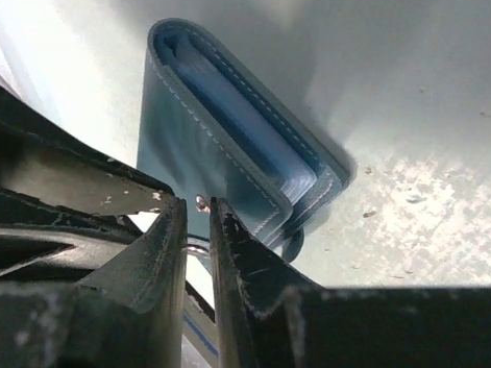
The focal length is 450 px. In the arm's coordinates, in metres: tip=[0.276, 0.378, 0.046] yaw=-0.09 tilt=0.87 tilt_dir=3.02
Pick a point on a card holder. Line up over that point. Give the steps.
Card holder: pixel (219, 153)
Spot straight below the gripper: (217, 191)
Gap right in the picture ≈ -0.001 m
Gap up in the picture ≈ 0.019 m
Picture right, in the arm's axes = (cos(yaw), sin(yaw)) = (cos(-0.09), sin(-0.09)) = (0.996, -0.090)
Picture up, in the arm's axes = (-sin(yaw), cos(yaw)) = (0.090, 0.996)
Move = gap right × picture right + gap up × picture up = -0.001 × (0.996, -0.090) + 0.019 × (0.090, 0.996) = (0.001, 0.019) m
Goal = tip + move = (0.276, 0.378) + (0.001, 0.019) = (0.277, 0.397) m
Length of the move = √(0.001² + 0.019²) = 0.019 m
Lined up before moving (within 0.02 m)? 0.019 < 0.02, so yes
